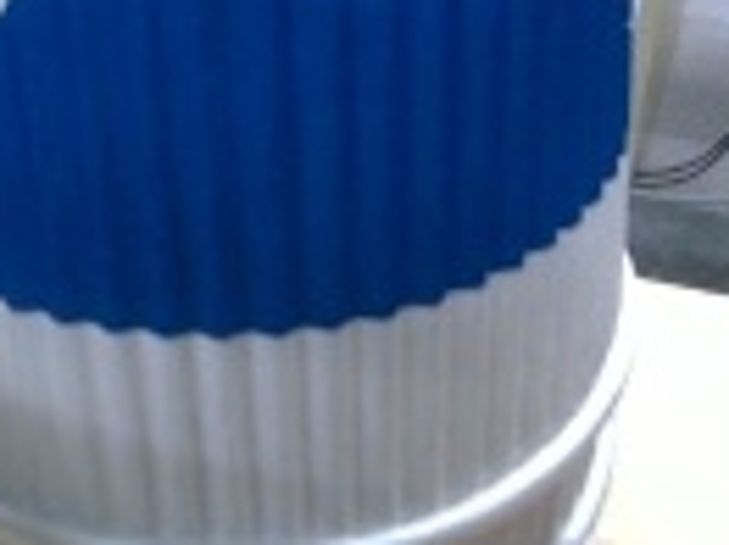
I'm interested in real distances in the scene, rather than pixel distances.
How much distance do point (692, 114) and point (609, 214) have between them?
5.843 feet

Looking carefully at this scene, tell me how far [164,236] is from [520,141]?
2.6 centimetres

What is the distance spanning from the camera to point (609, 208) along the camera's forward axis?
0.344 ft

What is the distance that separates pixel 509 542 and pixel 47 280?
0.045 meters

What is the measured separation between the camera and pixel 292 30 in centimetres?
7.5

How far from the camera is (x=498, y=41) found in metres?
0.082

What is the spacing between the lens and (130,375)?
87 mm

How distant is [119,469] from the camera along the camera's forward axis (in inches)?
3.13

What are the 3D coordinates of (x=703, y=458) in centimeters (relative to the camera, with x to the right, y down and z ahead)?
(10.9, 6.0, 42.4)

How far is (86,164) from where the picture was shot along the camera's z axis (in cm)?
7.9

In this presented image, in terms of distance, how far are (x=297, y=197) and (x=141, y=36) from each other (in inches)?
0.60

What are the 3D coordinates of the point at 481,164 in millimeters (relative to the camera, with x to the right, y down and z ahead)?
(8, -8, 86)

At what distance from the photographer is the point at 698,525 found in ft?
1.319

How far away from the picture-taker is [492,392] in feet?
0.322

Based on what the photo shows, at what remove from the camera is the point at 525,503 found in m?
0.105

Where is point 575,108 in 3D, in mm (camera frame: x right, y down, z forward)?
(15, -12, 92)
